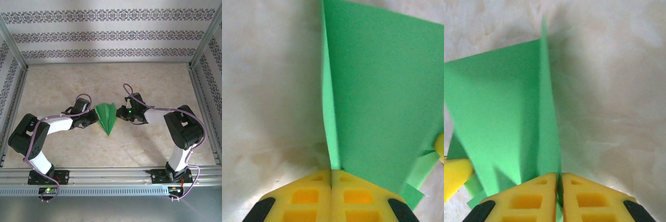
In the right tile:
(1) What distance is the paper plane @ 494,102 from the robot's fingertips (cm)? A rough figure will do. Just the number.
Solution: 6
